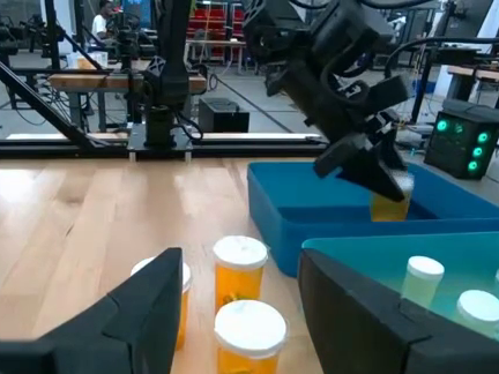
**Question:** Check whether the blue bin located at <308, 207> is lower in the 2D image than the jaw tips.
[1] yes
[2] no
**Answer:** 2

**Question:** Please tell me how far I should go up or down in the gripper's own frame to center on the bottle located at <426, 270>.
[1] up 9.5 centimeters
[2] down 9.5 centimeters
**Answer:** 2

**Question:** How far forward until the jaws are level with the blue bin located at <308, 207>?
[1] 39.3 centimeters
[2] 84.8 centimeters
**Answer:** 1

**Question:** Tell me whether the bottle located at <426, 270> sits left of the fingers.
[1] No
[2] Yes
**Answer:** 1

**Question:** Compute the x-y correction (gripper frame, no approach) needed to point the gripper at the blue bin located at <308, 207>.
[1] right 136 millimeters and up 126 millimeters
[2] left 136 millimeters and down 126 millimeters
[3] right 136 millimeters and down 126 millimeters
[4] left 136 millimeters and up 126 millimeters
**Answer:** 3

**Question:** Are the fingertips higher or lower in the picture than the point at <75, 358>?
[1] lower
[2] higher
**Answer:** 2

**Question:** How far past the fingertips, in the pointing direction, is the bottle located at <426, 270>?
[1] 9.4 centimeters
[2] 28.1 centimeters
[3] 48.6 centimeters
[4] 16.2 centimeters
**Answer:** 4

